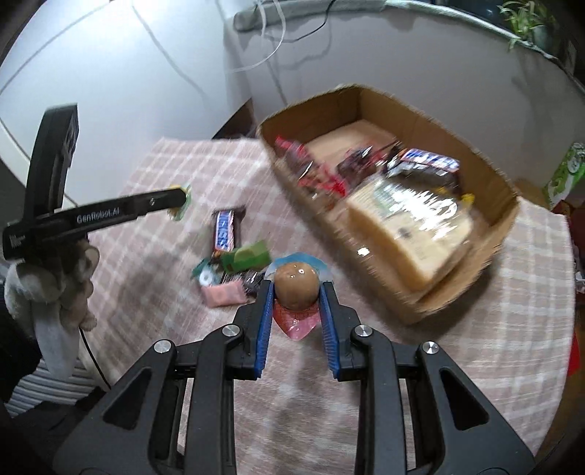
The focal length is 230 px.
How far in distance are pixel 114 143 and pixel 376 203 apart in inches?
19.57

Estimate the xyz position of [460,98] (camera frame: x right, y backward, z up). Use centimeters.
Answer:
(44.0, -39.2, 35.0)

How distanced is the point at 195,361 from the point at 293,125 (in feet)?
0.910

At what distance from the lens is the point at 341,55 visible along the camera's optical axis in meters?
0.455

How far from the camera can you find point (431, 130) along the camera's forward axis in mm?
204

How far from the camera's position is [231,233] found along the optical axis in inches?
9.08

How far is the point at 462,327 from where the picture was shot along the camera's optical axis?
0.150 m

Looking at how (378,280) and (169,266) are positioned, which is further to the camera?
(169,266)

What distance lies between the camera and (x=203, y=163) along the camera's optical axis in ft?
1.081

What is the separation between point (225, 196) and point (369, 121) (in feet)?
0.762

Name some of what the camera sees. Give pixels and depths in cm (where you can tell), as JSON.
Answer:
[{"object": "large wrapped pack", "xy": [405, 222], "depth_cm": 17.2}, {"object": "pink pack", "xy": [222, 293], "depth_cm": 20.6}, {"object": "green pack", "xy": [248, 257], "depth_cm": 21.4}, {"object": "green carton", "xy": [564, 171]}, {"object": "brown jelly cup", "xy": [295, 285], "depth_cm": 11.4}, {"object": "cardboard box", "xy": [486, 237], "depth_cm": 16.6}]

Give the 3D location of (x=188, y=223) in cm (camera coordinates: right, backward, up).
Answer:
(-13.8, -27.5, 0.9)

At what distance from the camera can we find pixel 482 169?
165 millimetres

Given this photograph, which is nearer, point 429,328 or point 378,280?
point 378,280

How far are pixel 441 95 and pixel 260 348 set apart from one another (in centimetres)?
66.7

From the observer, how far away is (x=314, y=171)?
0.221m

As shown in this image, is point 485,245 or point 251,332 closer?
point 251,332

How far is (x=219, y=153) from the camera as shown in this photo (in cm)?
33.3
